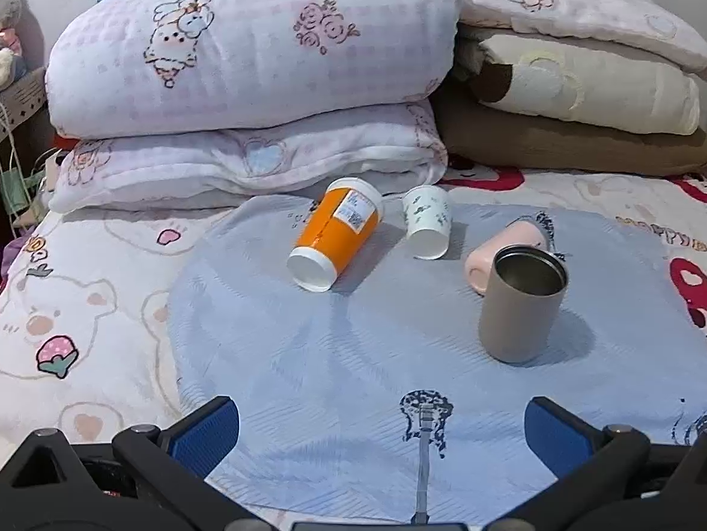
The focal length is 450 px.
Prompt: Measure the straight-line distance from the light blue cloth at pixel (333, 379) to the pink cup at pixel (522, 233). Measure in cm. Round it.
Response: 29 centimetres

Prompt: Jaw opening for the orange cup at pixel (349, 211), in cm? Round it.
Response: 7 centimetres

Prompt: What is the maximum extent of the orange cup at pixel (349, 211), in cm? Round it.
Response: 16 centimetres

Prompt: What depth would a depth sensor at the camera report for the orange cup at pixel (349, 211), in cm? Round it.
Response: 54 centimetres

